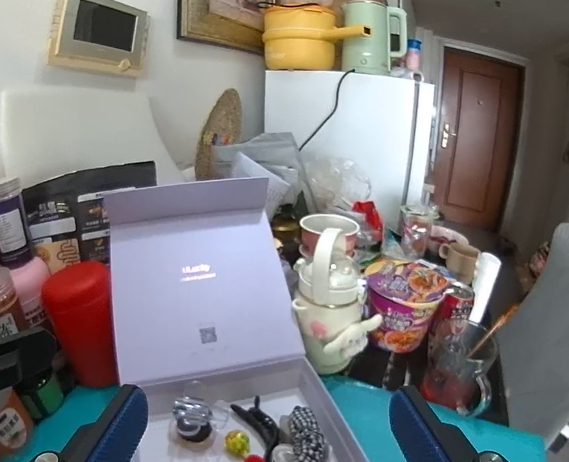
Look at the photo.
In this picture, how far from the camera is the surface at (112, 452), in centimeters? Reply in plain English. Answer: Looking through the camera, the surface at (112, 452) is about 7.3 cm away.
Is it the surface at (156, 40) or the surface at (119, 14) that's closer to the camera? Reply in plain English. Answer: Of the surface at (156, 40) and the surface at (119, 14), the camera is closer to the surface at (119, 14).
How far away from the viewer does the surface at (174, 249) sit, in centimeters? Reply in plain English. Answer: The camera is separated from the surface at (174, 249) by 43.4 cm.
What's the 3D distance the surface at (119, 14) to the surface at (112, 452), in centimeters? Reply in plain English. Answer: The surface at (119, 14) and the surface at (112, 452) sit about 71.6 cm from each other.
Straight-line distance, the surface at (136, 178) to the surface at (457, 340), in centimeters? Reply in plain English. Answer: The actual distance between the surface at (136, 178) and the surface at (457, 340) is close to 47.5 cm.
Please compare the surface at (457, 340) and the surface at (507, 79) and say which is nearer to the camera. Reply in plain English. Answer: Of the surface at (457, 340) and the surface at (507, 79), the lower depth value goes to the surface at (457, 340).
